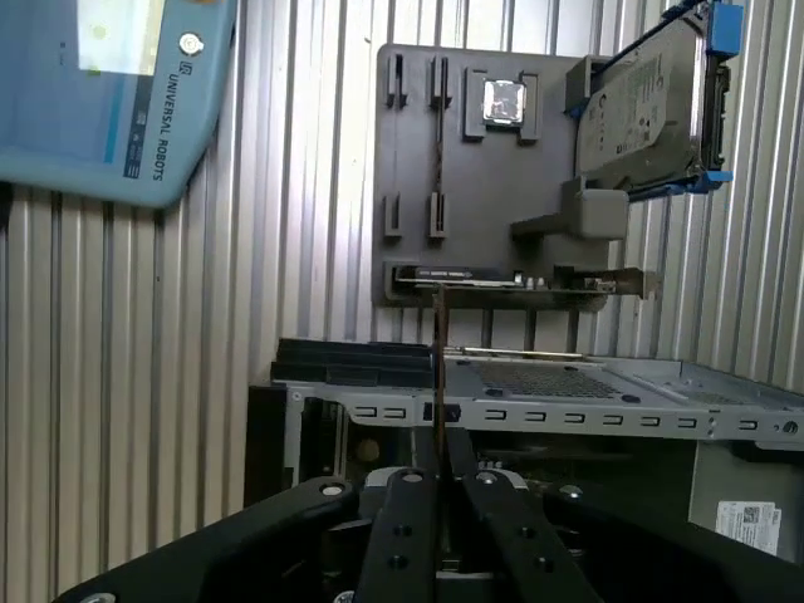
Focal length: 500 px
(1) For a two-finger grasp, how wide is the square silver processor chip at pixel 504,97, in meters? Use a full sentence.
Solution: To grasp the square silver processor chip at pixel 504,97, the gripper must open about 0.034 m.
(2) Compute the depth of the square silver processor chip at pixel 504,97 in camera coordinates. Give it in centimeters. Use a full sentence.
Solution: From the lens, the square silver processor chip at pixel 504,97 is about 40.3 cm away.
